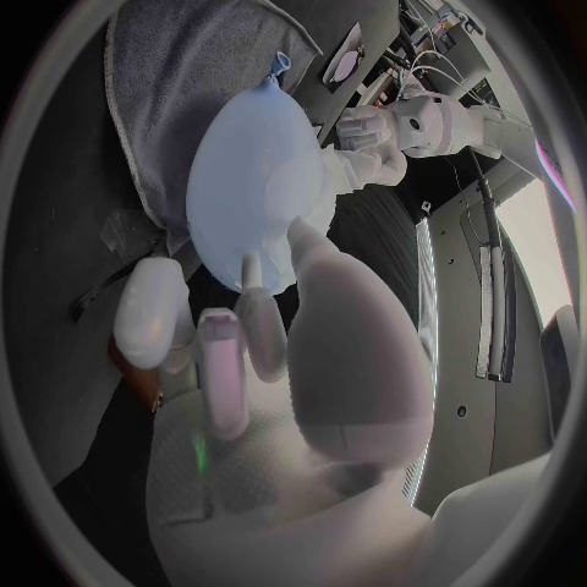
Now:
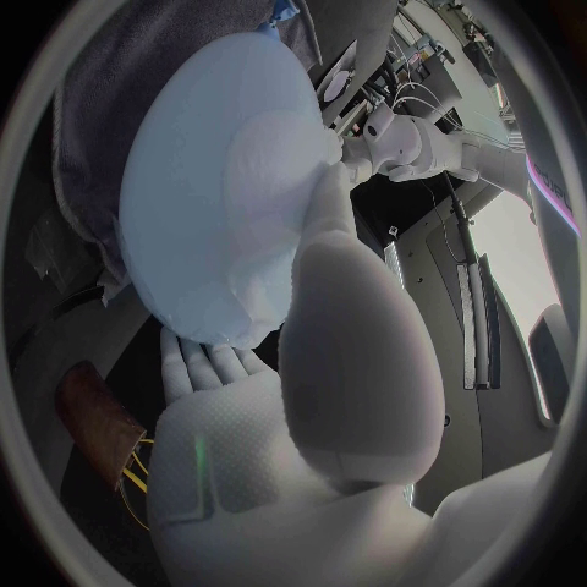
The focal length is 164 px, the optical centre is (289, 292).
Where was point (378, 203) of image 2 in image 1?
[410, 176]
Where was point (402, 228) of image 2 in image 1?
[436, 204]
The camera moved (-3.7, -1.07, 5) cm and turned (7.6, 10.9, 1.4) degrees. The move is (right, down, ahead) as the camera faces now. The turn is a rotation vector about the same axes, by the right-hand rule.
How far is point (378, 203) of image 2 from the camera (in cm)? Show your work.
In image 1: (410, 176)
Lens distortion: too large to triangulate
Estimated depth ≈ 232.4 cm
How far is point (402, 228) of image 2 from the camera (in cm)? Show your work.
In image 1: (436, 204)
Lens distortion: too large to triangulate
Estimated depth ≈ 239.2 cm
